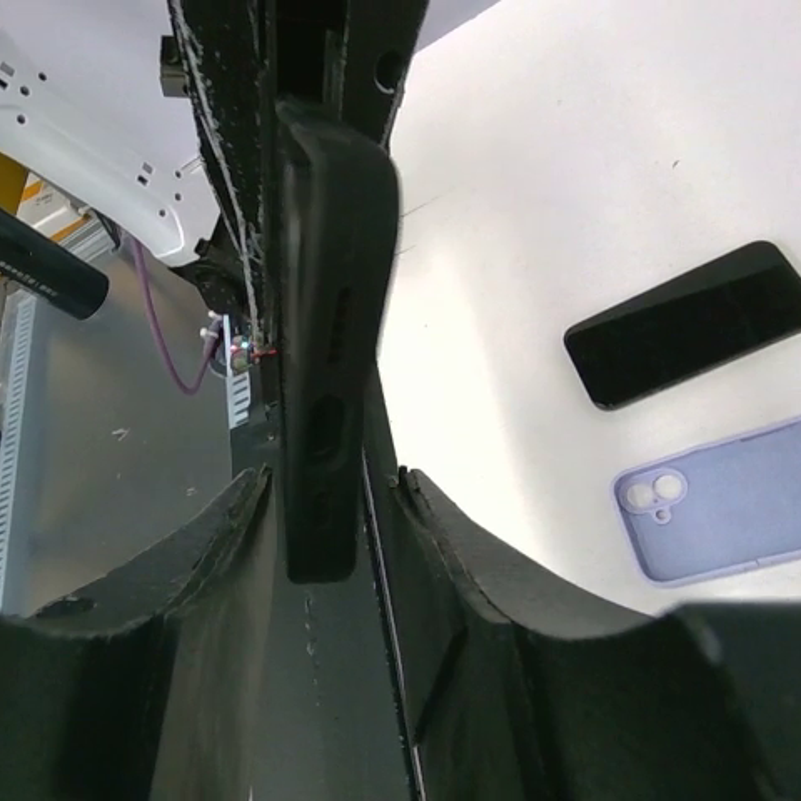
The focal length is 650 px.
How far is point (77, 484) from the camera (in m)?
0.71
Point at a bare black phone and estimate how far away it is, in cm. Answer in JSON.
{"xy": [743, 301], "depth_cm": 41.6}
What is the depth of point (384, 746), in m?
0.43
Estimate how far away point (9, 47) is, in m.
0.41
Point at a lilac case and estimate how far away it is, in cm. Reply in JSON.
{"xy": [780, 493], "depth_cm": 37.2}
